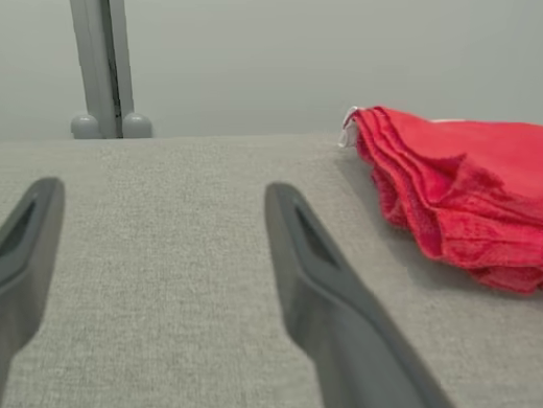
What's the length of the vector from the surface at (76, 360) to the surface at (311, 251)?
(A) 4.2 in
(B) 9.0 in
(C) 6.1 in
(C) 6.1 in
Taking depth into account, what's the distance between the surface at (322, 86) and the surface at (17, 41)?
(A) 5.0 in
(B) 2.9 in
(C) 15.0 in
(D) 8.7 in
(C) 15.0 in
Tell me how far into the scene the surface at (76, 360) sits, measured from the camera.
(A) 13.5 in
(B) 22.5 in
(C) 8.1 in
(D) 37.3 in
(C) 8.1 in
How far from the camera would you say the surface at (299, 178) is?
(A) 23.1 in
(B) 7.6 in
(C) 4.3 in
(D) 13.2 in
(D) 13.2 in
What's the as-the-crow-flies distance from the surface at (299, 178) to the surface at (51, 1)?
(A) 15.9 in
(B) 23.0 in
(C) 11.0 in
(A) 15.9 in
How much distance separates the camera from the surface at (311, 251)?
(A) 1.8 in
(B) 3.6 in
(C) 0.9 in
(B) 3.6 in
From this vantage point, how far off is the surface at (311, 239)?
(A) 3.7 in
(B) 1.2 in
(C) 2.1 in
(A) 3.7 in
